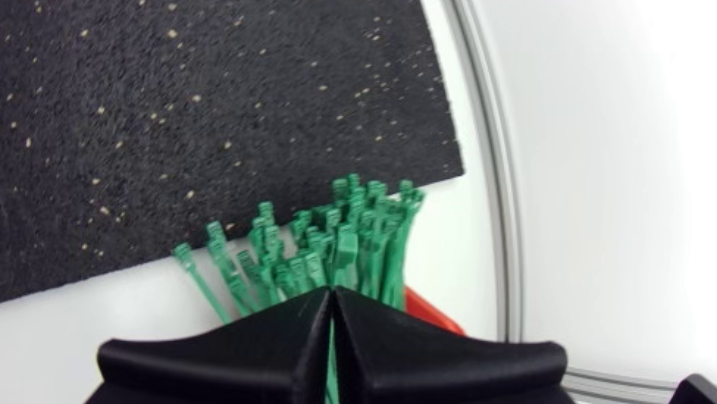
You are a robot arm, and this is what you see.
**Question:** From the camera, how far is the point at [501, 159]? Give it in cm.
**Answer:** In this image, the depth of the point at [501, 159] is roughly 46.5 cm.

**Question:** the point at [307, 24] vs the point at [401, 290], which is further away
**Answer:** Between the point at [307, 24] and the point at [401, 290], the greater distance from the camera belongs to the point at [307, 24].

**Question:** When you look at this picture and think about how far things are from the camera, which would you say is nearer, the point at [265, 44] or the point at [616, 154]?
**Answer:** Looking at the point at [265, 44] and the point at [616, 154], the camera sits closer to the point at [265, 44].

